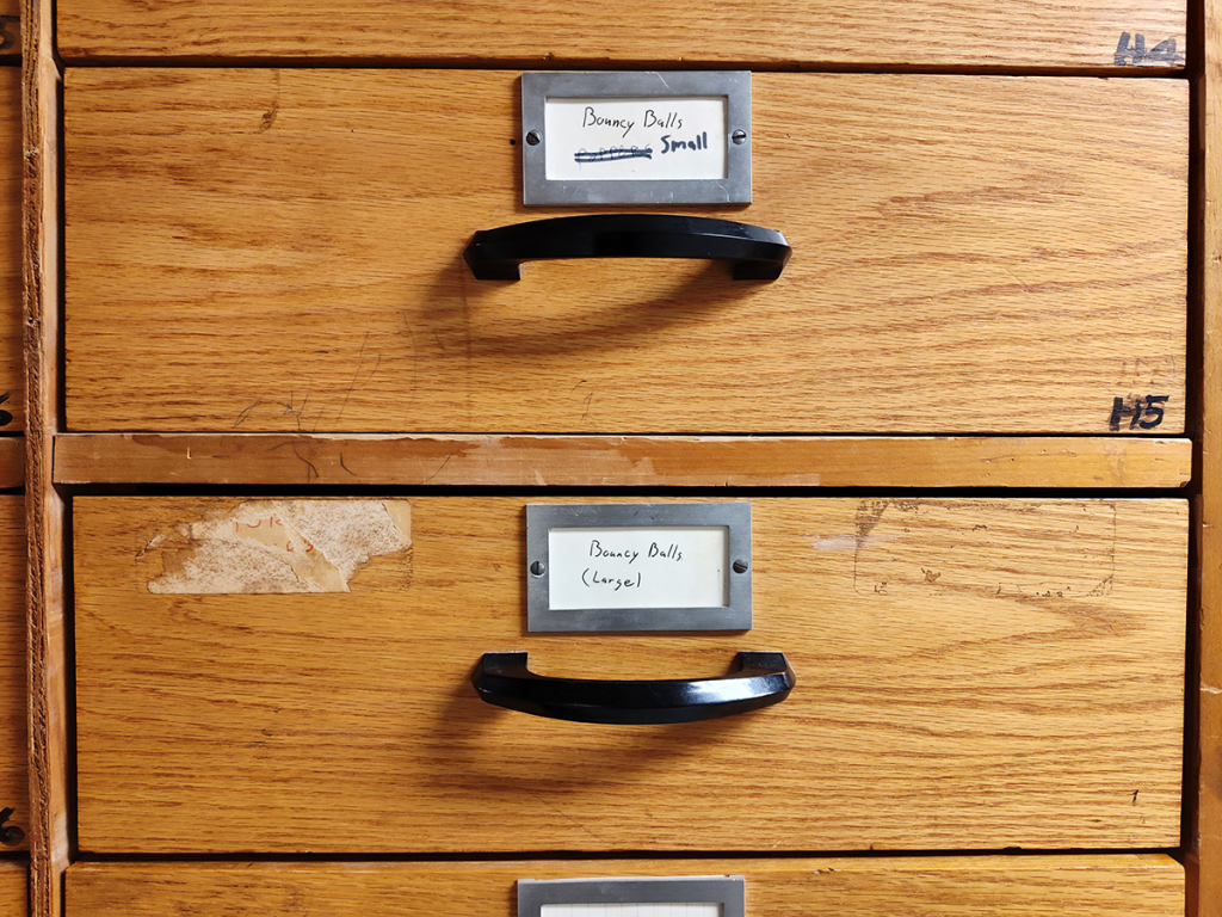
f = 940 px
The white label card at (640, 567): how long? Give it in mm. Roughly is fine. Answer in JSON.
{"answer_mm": 62}
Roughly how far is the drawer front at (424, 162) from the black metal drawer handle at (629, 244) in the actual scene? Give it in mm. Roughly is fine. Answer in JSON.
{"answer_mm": 81}
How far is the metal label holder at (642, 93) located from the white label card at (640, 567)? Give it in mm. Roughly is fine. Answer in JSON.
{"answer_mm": 163}
